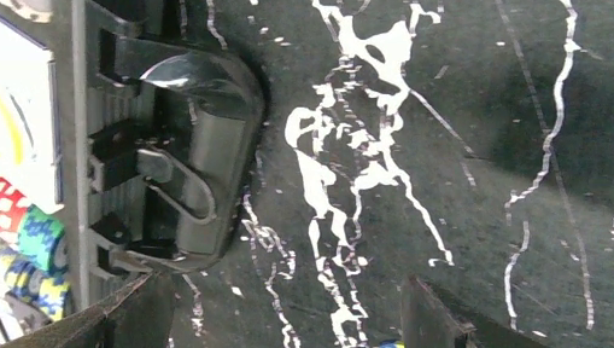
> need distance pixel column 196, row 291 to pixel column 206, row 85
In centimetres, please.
16.5 centimetres
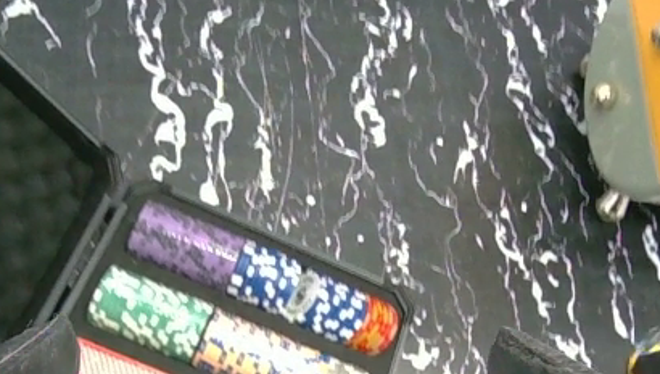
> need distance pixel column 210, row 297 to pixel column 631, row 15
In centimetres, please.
42.9 centimetres
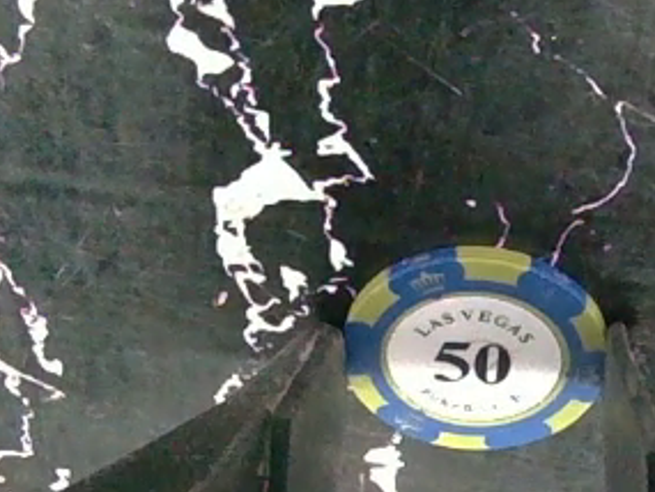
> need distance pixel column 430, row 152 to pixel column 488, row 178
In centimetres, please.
0.8 centimetres
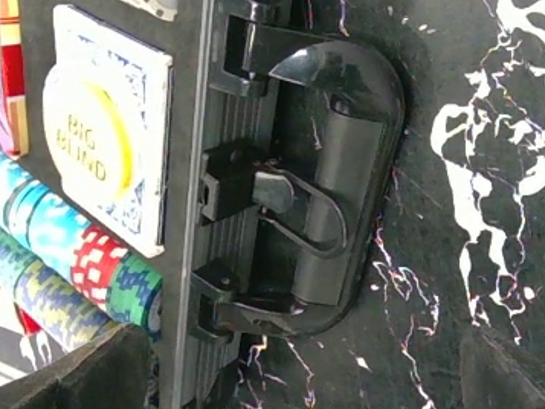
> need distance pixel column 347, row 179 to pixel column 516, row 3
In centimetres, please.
8.5 centimetres
